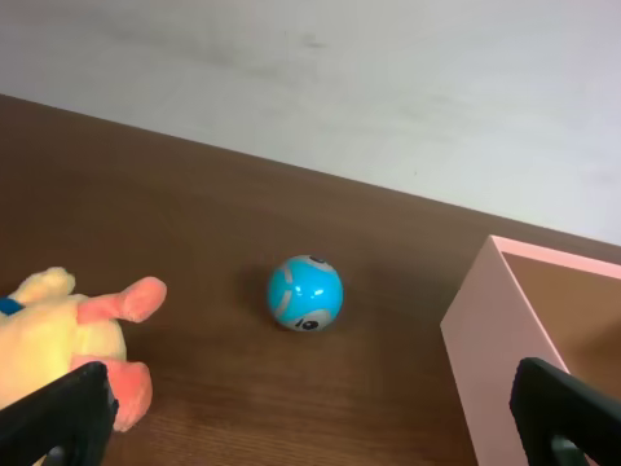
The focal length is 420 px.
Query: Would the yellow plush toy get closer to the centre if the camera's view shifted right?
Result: no
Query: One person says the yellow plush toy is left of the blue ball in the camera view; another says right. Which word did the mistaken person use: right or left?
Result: right
